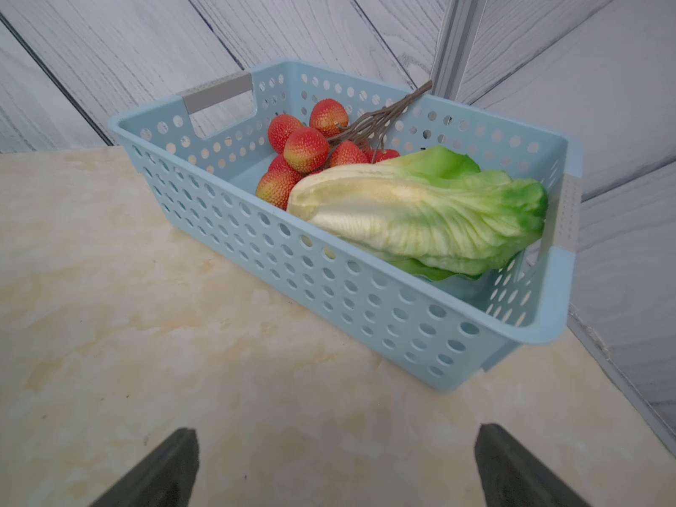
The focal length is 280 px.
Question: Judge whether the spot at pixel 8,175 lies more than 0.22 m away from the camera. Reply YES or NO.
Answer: YES

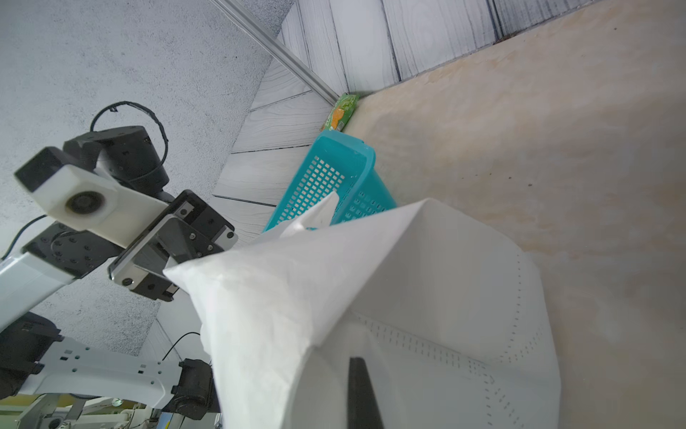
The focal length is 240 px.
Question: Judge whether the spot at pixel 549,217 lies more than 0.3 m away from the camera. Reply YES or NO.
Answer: NO

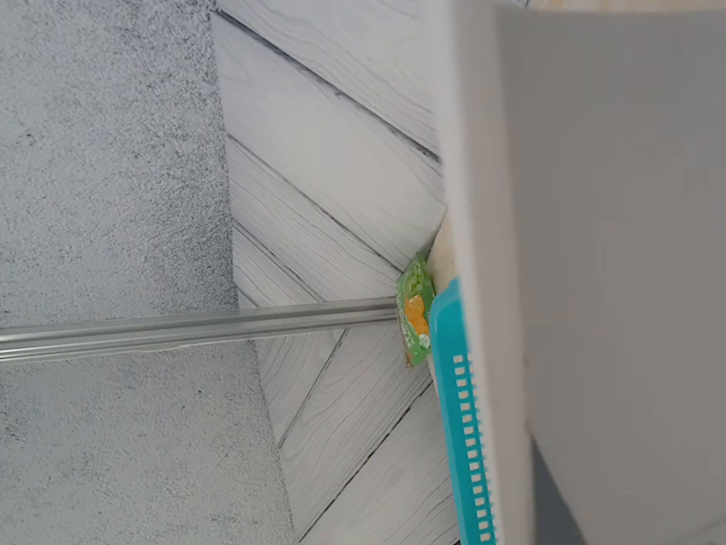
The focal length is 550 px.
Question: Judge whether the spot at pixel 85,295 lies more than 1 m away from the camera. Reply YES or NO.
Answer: NO

